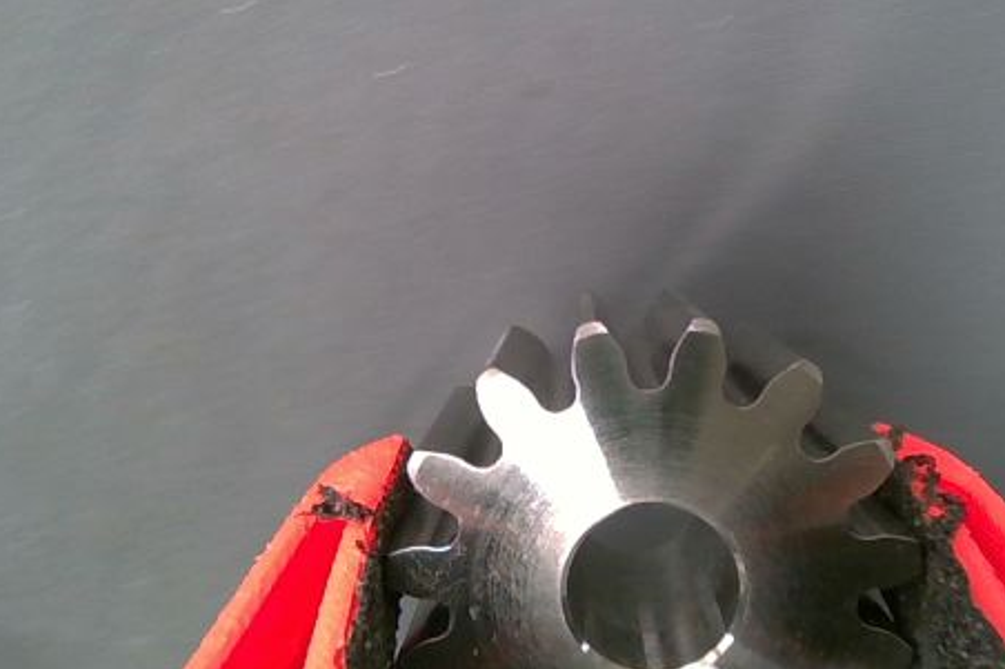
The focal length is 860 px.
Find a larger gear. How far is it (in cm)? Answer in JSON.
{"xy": [657, 570], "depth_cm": 8.1}
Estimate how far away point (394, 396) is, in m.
0.138
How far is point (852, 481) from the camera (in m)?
0.077
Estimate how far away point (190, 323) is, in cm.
13.5
